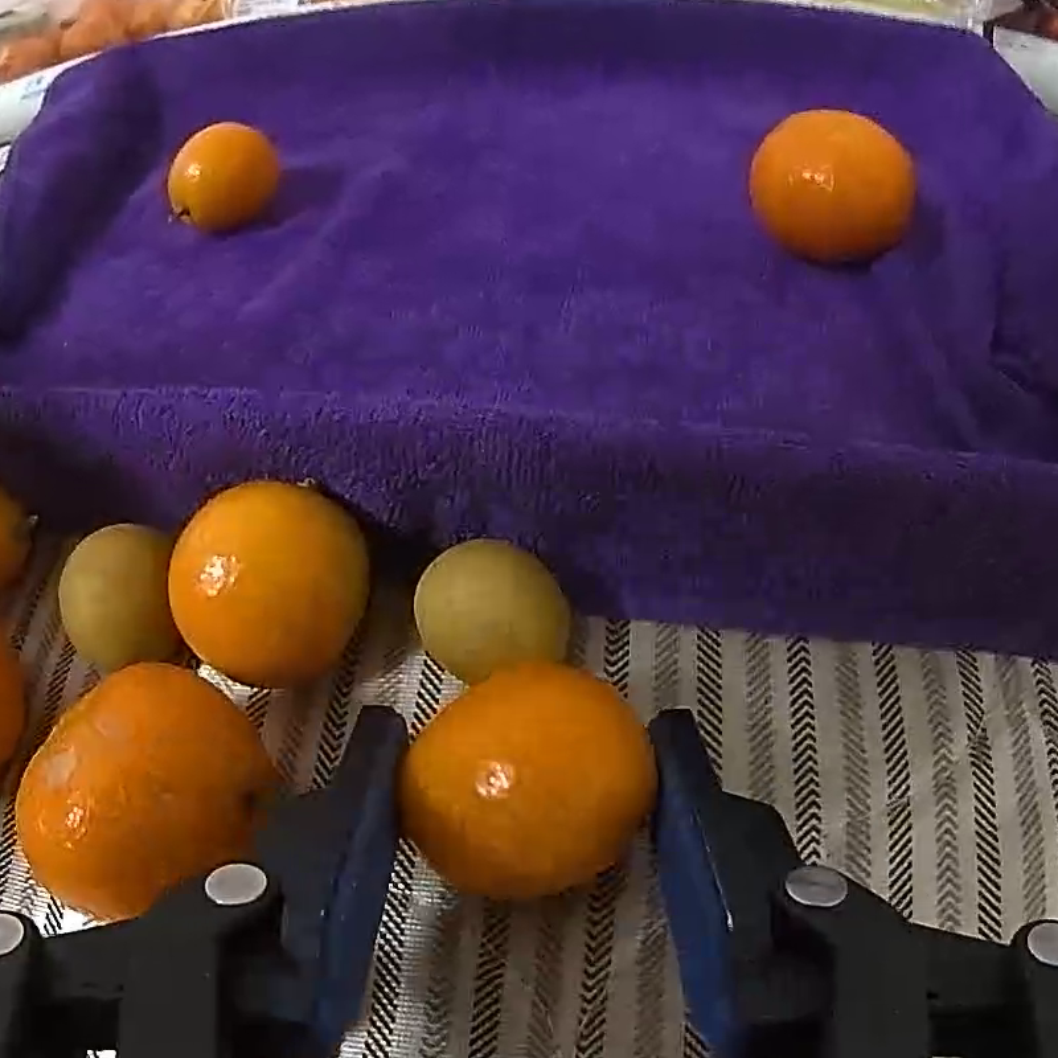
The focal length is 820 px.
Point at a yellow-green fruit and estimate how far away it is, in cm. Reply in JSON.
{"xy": [492, 612], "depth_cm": 12.5}
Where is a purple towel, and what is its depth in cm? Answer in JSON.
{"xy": [513, 307], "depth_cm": 18.6}
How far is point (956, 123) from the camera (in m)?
0.205
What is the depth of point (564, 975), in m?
0.108
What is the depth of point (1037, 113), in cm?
17.7
